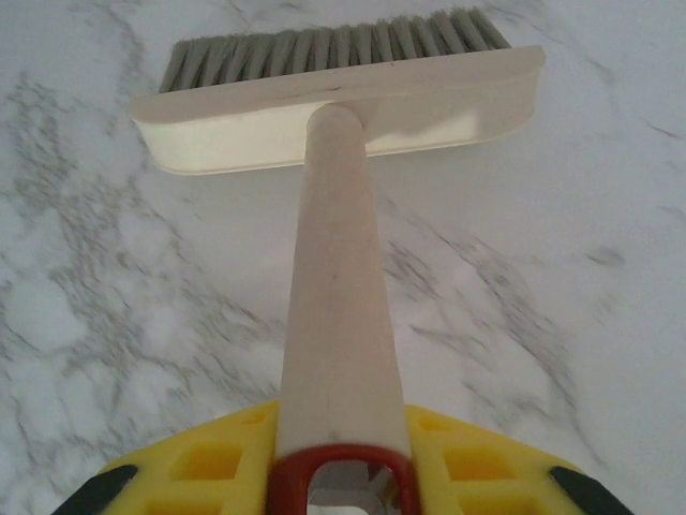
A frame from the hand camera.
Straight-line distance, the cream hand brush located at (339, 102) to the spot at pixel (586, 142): 5 inches.
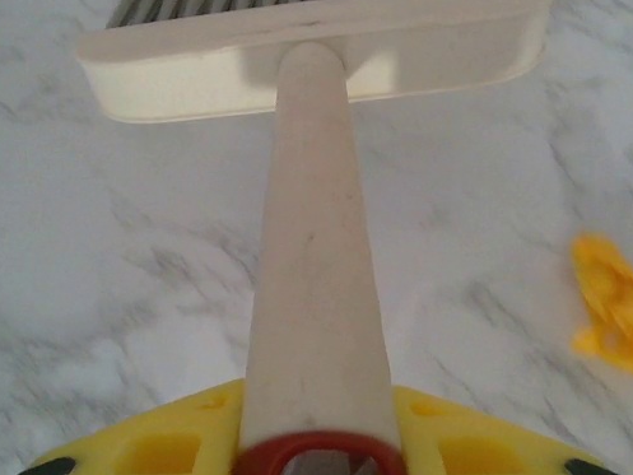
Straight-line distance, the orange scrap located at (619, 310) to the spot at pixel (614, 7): 7 inches.
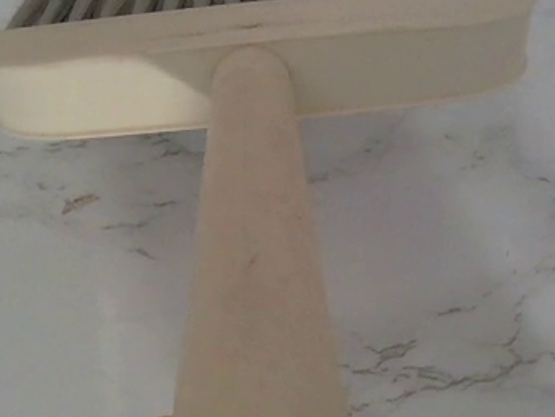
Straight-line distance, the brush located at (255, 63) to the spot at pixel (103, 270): 5 inches.
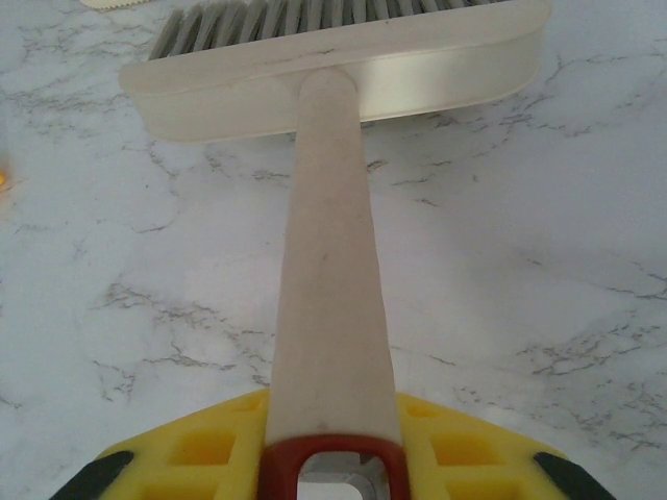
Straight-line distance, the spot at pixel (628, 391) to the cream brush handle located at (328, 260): 5 inches.
